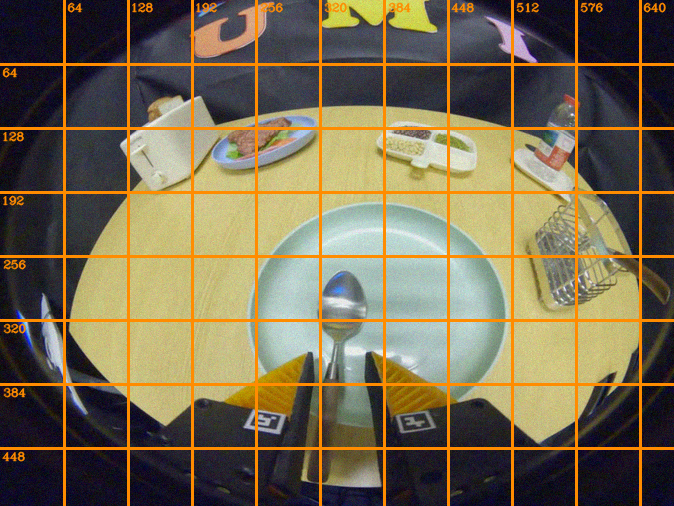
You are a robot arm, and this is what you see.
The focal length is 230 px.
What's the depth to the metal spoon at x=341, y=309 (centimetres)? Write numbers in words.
sixteen centimetres
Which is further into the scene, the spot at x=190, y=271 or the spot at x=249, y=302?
the spot at x=190, y=271
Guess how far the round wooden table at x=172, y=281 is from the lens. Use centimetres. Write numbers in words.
twenty-one centimetres
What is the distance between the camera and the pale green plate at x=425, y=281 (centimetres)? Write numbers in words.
eighteen centimetres
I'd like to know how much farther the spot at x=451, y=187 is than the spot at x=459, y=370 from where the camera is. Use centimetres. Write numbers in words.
thirteen centimetres
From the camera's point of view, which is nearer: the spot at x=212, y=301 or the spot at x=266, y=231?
the spot at x=212, y=301
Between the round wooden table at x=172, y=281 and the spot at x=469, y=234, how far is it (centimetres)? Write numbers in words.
thirty-three centimetres
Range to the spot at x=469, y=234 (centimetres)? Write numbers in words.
twenty-one centimetres
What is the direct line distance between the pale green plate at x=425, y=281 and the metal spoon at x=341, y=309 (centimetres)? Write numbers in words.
seven centimetres
